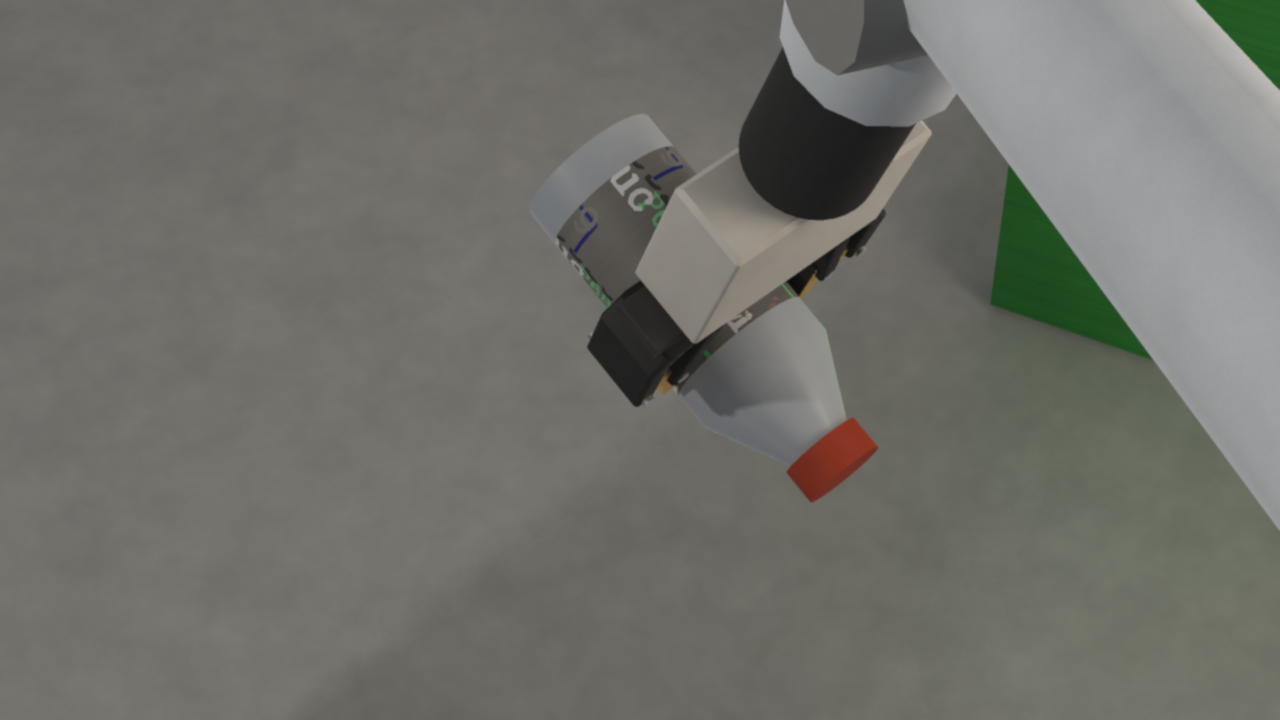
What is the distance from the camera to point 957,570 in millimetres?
2107

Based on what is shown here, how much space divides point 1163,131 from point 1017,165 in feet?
0.179

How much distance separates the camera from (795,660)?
6.708 ft

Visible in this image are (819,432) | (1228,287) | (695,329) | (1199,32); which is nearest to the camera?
(1228,287)

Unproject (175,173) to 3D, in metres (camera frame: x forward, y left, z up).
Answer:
(2.446, 0.443, 0.178)

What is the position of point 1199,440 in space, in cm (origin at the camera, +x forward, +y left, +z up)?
(220.5, -48.1, -6.9)

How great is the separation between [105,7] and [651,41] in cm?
56.0

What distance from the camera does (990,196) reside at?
7.936 ft

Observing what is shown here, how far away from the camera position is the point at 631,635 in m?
2.063

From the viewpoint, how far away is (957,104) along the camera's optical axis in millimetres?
2511

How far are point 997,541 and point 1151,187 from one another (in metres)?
1.639

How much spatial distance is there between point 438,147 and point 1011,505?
0.680 m

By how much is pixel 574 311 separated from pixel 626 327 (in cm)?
149.1

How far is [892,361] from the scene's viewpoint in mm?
2271

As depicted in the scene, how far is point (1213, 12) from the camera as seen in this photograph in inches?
78.29

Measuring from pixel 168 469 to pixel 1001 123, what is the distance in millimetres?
1698

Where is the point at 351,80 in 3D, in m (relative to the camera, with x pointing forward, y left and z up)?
(2.540, 0.285, 0.277)

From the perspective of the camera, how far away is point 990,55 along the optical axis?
570mm

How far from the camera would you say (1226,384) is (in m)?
0.480

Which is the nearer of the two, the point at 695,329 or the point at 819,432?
the point at 695,329

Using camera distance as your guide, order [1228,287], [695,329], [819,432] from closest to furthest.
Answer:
[1228,287], [695,329], [819,432]
